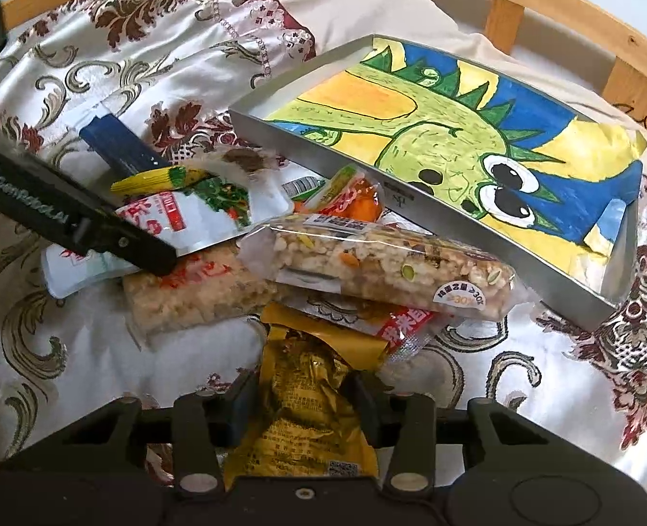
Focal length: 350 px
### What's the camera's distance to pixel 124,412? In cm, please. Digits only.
7.4

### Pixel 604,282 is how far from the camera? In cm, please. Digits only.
20.6

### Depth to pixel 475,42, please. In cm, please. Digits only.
40.0

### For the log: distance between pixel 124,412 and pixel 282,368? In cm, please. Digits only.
7.7

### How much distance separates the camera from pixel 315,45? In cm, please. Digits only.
41.4

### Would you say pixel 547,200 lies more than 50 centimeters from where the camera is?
No

